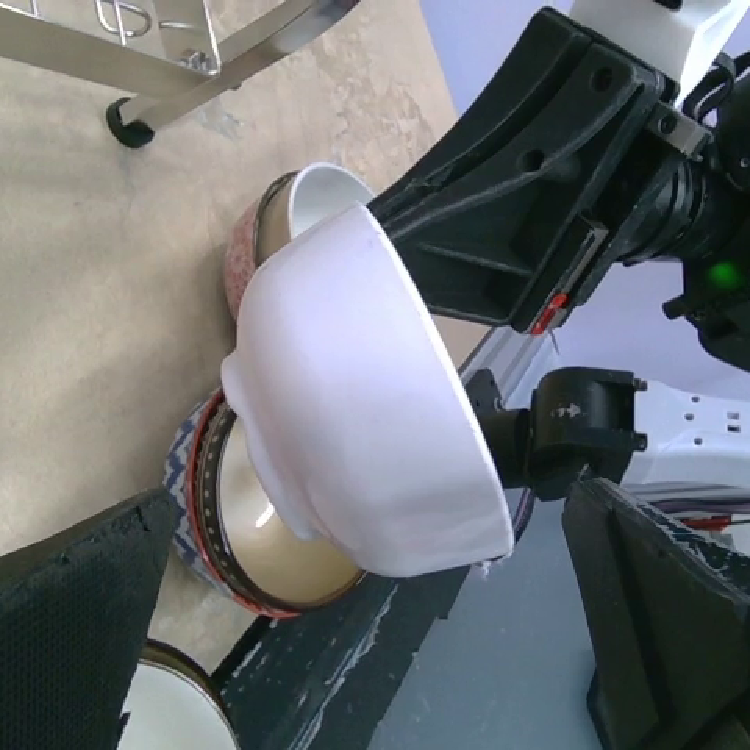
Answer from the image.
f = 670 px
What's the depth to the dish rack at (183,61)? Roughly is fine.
As far as I can tell, the dish rack is 28 centimeters from the camera.
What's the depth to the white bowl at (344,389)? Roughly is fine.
As far as I can tell, the white bowl at (344,389) is 15 centimeters from the camera.
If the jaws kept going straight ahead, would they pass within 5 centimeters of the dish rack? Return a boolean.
false
